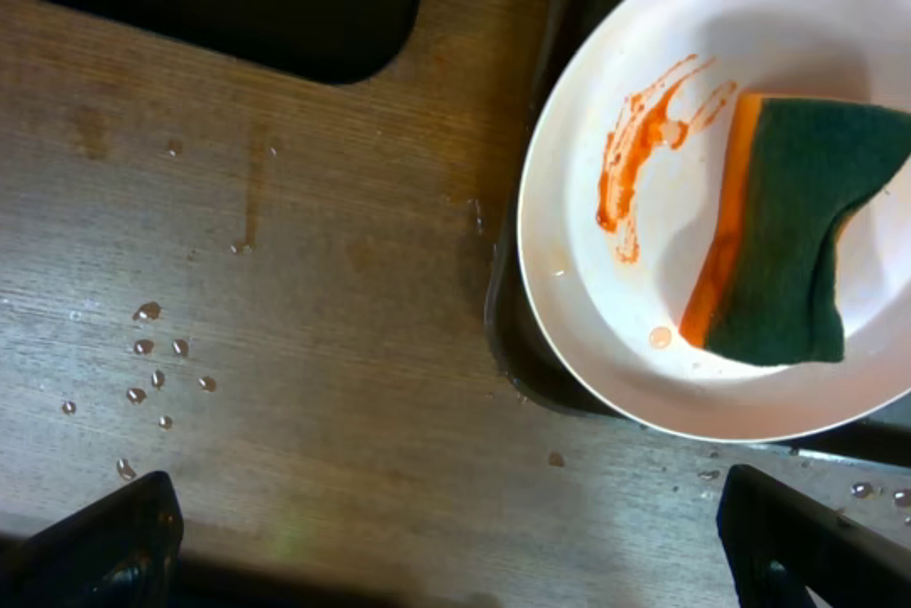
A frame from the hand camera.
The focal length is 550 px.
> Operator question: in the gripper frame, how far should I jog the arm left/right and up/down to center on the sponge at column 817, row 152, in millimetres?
Go 124 millimetres right and 38 millimetres up.
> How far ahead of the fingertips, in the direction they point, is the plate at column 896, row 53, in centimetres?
Estimated 14.9 centimetres.
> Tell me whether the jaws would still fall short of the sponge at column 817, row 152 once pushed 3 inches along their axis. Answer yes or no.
yes
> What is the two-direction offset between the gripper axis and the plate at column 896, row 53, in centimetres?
Move the gripper 16.2 centimetres right and 6.8 centimetres up.
